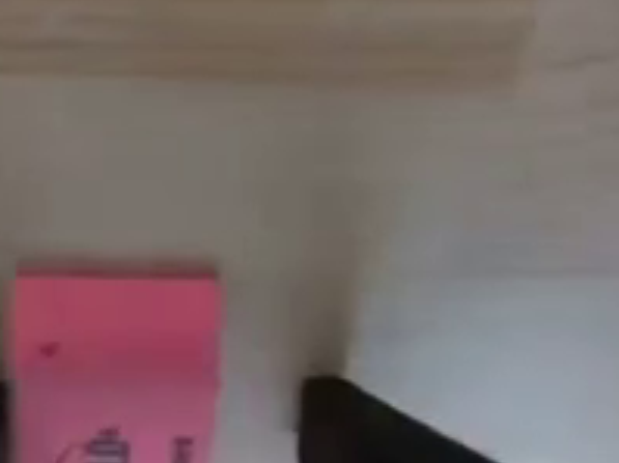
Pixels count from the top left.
How far is point column 13, row 427 from me, looking through this camera in mm?

~93 millimetres

How far is the pink eraser at pixel column 116, row 430 from me, looking through this camera in mm?

~96 millimetres

How far is point column 287, row 243 from me, looking through this camera in mm?

~89 millimetres

How far is point column 107, row 318 from me, looking through this camera in mm?

~89 millimetres

